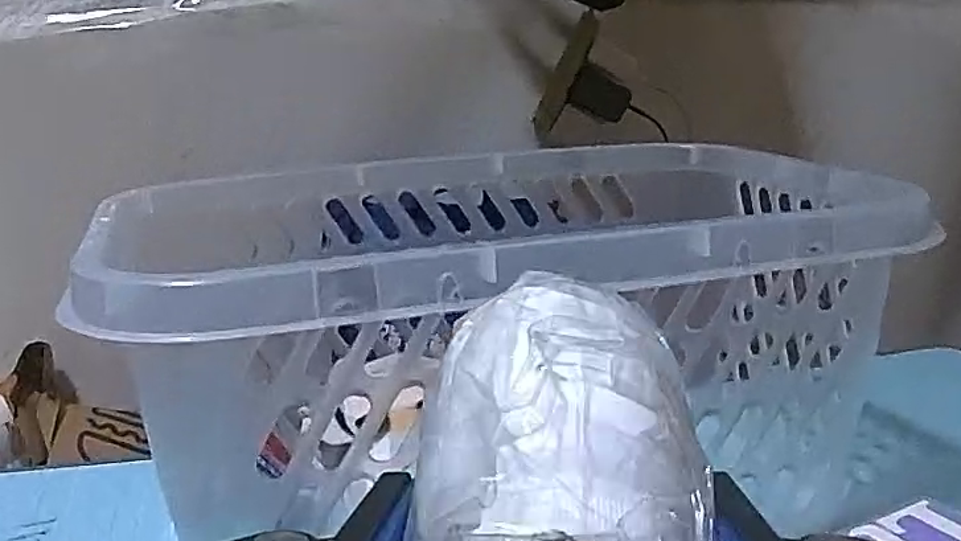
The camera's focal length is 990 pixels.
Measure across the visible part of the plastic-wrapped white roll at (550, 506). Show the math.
True size ≈ 4.0 cm
Endpoints: (414, 501), (710, 513)
Size in pixels = √((710 − 414)² + (513 − 501)²) = 296 px
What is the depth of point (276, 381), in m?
0.251
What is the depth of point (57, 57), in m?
0.960
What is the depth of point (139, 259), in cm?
35.8
